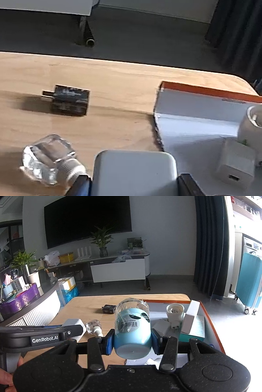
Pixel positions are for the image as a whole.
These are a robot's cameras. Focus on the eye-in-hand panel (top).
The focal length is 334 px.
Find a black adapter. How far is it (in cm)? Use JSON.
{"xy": [68, 100], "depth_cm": 38.6}
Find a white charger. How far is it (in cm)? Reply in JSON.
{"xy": [134, 181], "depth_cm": 14.2}
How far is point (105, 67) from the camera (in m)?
0.510
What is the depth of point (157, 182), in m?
0.142
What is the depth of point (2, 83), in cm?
41.5
